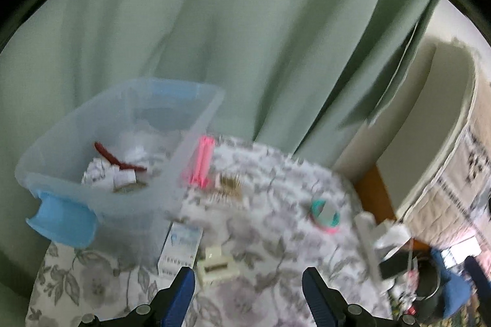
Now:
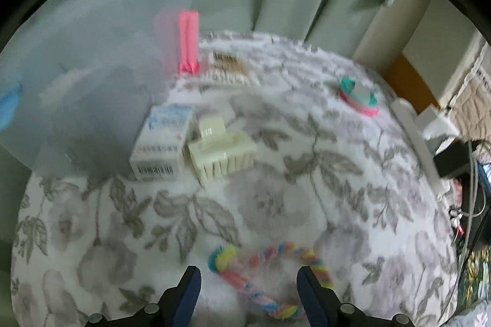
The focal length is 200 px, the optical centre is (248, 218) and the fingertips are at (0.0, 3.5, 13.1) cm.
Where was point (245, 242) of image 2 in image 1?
out of view
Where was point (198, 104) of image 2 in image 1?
[203, 221]
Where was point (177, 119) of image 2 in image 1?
[190, 241]
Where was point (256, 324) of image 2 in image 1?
out of view
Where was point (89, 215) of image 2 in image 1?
[121, 289]
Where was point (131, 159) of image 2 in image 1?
[159, 263]
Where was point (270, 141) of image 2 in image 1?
[249, 261]
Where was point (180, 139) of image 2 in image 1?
[192, 258]
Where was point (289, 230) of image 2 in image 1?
[253, 323]
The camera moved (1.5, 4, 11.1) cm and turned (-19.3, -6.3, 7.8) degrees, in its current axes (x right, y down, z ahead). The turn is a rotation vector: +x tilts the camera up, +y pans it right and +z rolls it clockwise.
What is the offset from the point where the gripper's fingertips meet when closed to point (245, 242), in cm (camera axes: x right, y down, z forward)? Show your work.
In image 1: out of view, so can't triangulate
Depth ≈ 15.7 cm
Right of the camera = (x - centre x) · depth / focal length = (245 - 248) · 15.7 / 200 = -0.2 cm
Down from the camera = (y - centre y) · depth / focal length = (242 - 218) · 15.7 / 200 = 1.9 cm
From the fingertips = (right, down, depth) - fingertips = (-0.2, 1.9, 15.7) - (0.0, 3.5, 13.1) = (-0.2, -1.6, 2.6) cm
If I closed now, would that point be between the fingertips? no
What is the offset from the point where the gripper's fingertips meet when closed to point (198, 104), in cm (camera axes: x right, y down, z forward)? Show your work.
In image 1: (203, 221)
Lens distortion: too large to triangulate
Depth ≈ 20.4 cm
Right of the camera ≈ -5.9 cm
Down from the camera ≈ -13.5 cm
From the fingertips = (right, down, depth) - fingertips = (-5.9, -13.5, 20.4) - (0.0, 3.5, 13.1) = (-5.9, -17.0, 7.3) cm
If I closed now, would that point be between the fingertips? no
